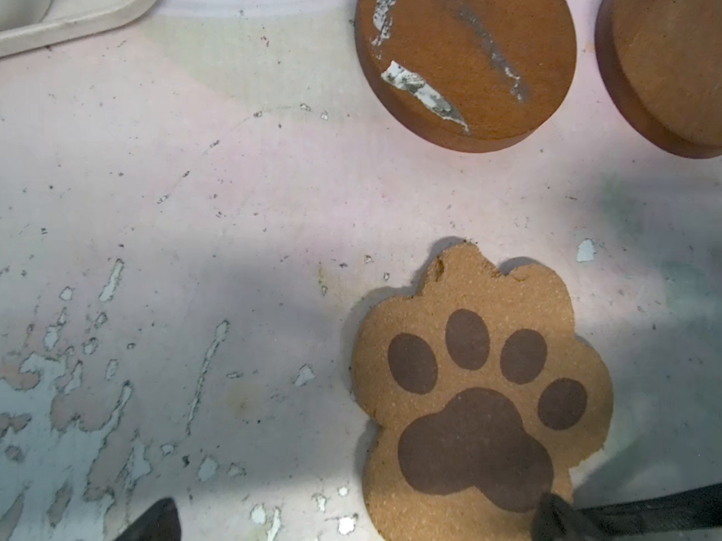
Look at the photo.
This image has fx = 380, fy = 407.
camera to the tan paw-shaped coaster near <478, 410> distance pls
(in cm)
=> ~15.7 cm
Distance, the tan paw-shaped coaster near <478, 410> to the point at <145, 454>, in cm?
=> ~13.0 cm
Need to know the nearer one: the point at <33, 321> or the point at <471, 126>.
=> the point at <33, 321>
